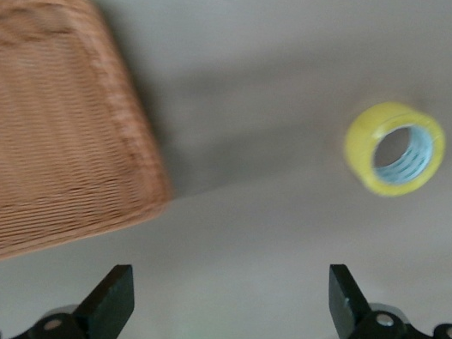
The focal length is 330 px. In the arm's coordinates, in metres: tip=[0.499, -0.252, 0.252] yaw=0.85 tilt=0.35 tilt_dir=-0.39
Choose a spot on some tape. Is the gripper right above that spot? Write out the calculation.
Tape: pixel (395, 149)
Spot straight below the gripper: (218, 114)
Error right in the picture ≈ 0.232 m
Error up in the picture ≈ -0.065 m
Picture right, in the arm's axes = (cos(yaw), sin(yaw)) = (cos(0.85), sin(0.85)) = (0.660, 0.751)
Picture up, in the arm's axes = (-sin(yaw), cos(yaw)) = (-0.751, 0.660)
Move = error right × picture right + error up × picture up = 0.232 × (0.660, 0.751) + (-0.065) × (-0.751, 0.660) = (0.202, 0.131) m
Target = tip + move = (0.499, -0.252) + (0.202, 0.131) = (0.701, -0.121) m
Distance to move = √(0.202² + 0.131²) = 0.241 m
Lined up (within 0.02 m)? 0.241 ≥ 0.02, so no
